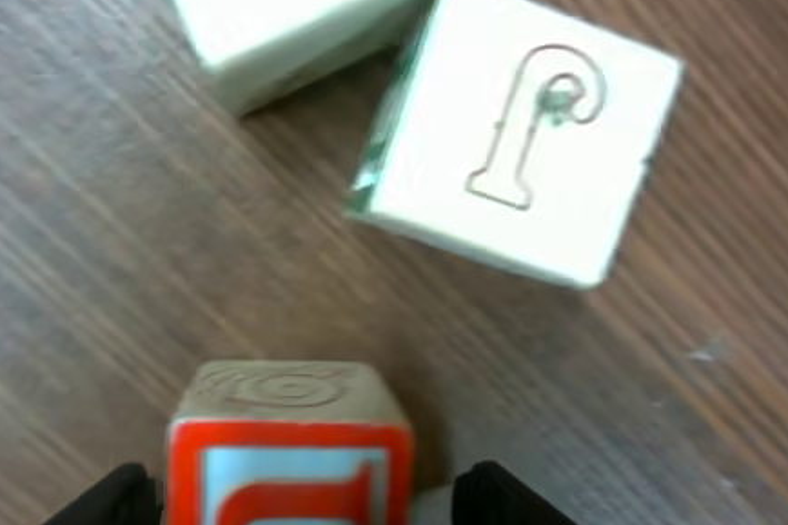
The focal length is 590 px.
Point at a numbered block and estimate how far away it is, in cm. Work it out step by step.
Position in the image: (289, 442)
Endpoints: (169, 486), (409, 486)
Size in the image = 409 − 169 = 240 px
Physical size ≈ 3.0 cm
Depth = focal length × physical size ÷ size in the image = 590 × 3.0 ÷ 240 = 7.4 cm
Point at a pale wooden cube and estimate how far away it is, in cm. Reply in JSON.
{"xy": [285, 15], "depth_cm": 6.7}
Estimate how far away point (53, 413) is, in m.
0.101
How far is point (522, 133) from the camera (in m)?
0.069
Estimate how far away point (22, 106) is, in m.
0.096
